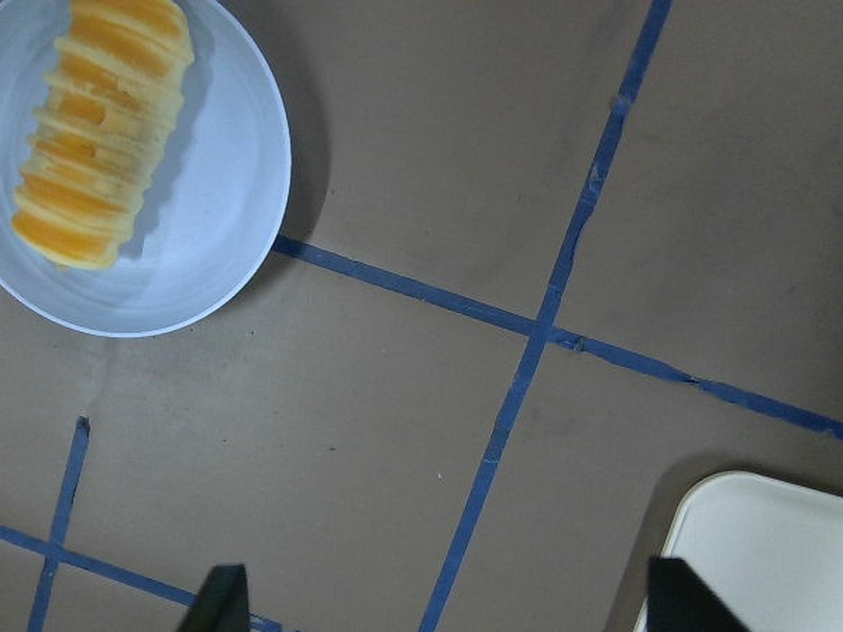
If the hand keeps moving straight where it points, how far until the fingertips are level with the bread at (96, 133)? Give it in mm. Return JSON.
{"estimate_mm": 190}
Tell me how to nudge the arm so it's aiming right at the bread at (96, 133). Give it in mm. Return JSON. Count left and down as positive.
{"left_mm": 165, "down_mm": -142}
